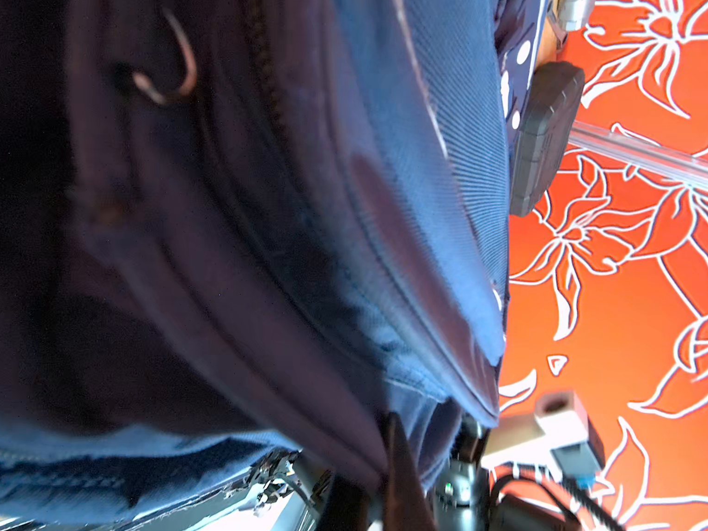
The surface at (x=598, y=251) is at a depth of sixty-three centimetres.
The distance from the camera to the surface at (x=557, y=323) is sixty-four centimetres.
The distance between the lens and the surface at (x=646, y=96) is fifty-one centimetres.
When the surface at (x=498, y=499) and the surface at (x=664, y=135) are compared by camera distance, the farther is the surface at (x=664, y=135).
